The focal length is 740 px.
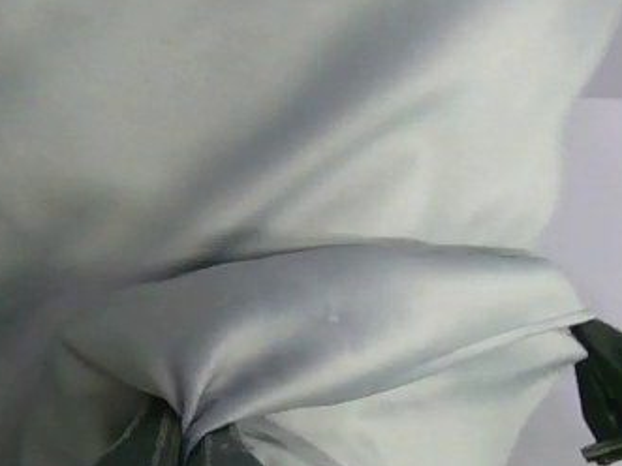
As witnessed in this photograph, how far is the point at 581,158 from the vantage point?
865mm

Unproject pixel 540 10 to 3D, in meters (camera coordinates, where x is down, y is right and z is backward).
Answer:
(-0.076, 0.078, -0.273)

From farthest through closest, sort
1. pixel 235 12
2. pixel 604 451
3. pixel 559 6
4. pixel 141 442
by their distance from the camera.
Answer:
1. pixel 604 451
2. pixel 559 6
3. pixel 235 12
4. pixel 141 442

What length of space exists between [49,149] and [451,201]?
14.2cm

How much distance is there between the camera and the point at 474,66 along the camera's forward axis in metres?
0.251

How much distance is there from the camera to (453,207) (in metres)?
0.264

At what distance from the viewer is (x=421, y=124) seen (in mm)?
237

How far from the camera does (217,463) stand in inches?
3.84

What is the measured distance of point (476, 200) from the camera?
10.77 inches

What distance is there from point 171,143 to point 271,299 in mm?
49

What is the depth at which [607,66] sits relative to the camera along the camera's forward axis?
811mm

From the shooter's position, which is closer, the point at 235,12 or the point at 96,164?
the point at 96,164

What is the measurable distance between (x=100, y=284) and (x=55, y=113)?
4.2 centimetres

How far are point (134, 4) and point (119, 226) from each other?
0.055 metres

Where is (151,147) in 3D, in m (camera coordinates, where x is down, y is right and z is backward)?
(-0.022, -0.041, -0.188)

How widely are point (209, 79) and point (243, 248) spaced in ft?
0.149

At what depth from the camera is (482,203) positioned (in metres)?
0.277

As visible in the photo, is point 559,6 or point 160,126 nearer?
point 160,126

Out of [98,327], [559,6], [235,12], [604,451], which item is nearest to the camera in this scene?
[98,327]

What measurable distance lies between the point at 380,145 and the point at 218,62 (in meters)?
0.055

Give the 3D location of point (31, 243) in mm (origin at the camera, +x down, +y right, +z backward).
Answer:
(2, -68, -173)

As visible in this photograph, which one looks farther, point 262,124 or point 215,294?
point 262,124

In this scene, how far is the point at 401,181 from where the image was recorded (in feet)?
0.773
